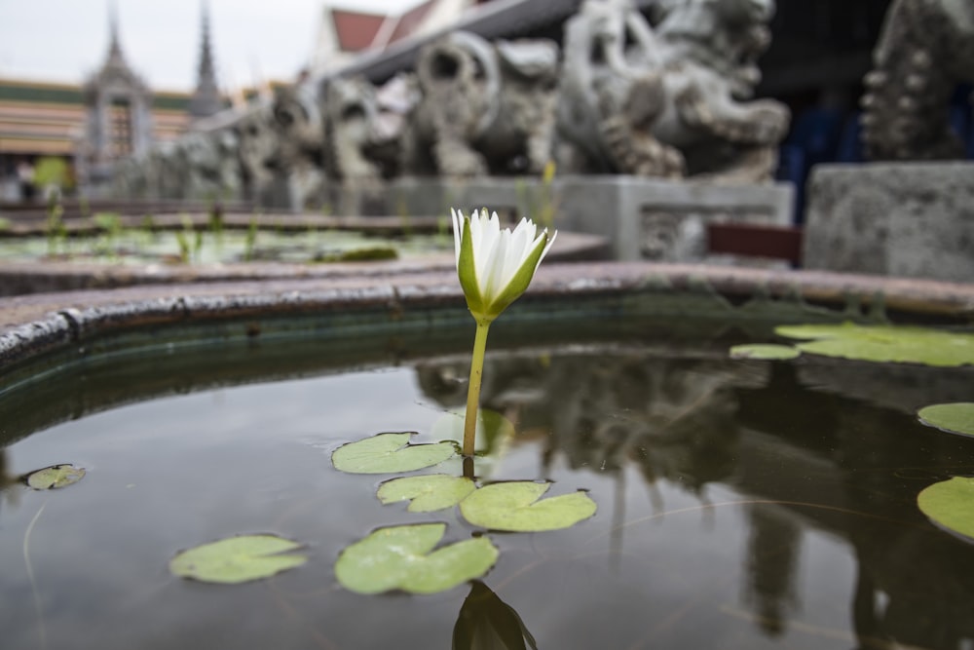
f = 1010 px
The camera is separated from the yellow-green stem near x=474, y=387 by 2 ft.
The camera is separated from the aquatic plant sprout near x=491, y=282 by 2 ft.
The camera is separated from the stone statue near x=482, y=107 by 11 ft.
The camera is separated from the floating lily pad near x=413, y=560 by 2 ft.
The camera is separated from the surface at x=597, y=29 by 8 ft.
The camera is separated from the surface at x=406, y=297 by 4 ft.
A string stretched from the stone statue near x=482, y=107 to the yellow-green stem near x=474, y=387 would measure 9 ft.
